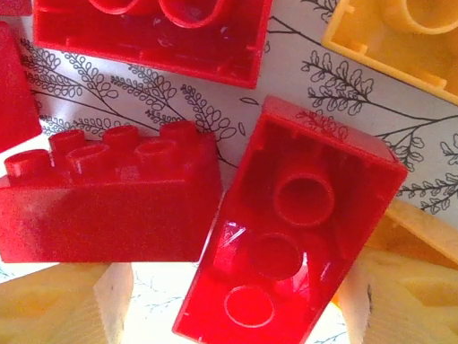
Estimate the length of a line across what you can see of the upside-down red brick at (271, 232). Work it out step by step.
Real span ≈ 3.2 cm
Opposite edges: (219, 210), (350, 267)
Span in the image = √((350 − 219)² + (267 − 210)²) = 143 px
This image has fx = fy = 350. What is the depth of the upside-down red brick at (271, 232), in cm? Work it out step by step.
Depth = focal length × real span / span in the image = 350 × 3.2 / 143 = 7.8 cm
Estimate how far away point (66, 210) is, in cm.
7.4
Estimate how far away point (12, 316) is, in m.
0.063
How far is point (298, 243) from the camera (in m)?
0.080
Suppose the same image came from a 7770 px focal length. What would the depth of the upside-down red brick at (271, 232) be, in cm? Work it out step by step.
Depth = focal length × real span / span in the image = 7770 × 3.2 / 143 = 173.9 cm
